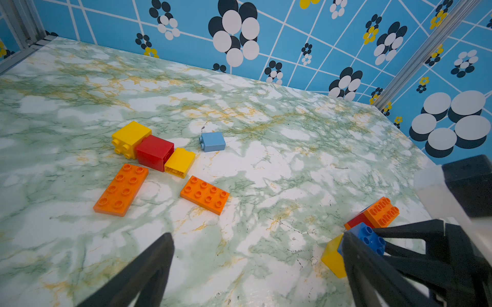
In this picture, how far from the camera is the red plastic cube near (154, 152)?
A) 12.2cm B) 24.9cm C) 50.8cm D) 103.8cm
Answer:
B) 24.9cm
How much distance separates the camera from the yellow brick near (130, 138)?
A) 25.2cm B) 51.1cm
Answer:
A) 25.2cm
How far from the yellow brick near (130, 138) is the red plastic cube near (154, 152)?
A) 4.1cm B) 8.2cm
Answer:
A) 4.1cm
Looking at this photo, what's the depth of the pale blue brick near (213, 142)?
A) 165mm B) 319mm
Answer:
B) 319mm
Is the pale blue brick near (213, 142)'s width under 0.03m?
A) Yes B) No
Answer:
B) No
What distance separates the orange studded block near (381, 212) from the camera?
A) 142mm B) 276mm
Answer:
B) 276mm
